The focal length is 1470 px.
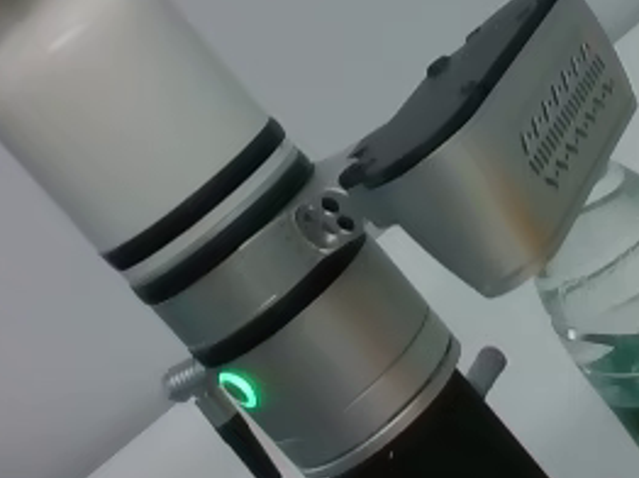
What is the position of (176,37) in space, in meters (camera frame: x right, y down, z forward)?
(-0.037, -0.052, 0.393)

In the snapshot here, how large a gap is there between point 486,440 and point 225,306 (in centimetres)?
8.1

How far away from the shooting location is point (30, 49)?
37.7 centimetres

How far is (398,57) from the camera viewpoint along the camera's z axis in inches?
35.80

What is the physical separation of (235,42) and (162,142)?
0.509m

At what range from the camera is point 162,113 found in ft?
1.251

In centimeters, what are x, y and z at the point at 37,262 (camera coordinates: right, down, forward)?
(-16.0, 1.3, 88.5)

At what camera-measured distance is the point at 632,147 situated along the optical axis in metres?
0.793

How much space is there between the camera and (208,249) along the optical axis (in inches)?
15.10

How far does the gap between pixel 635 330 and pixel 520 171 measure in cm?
10.1

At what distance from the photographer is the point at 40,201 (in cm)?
87.7

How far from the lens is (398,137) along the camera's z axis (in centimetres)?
38.1

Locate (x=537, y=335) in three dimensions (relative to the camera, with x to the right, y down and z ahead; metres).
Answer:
(0.104, 0.046, 0.701)

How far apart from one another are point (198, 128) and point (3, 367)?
1.778 feet

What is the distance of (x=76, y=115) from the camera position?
0.378 meters

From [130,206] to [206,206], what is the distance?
0.019 m

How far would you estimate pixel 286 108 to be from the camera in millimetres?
900
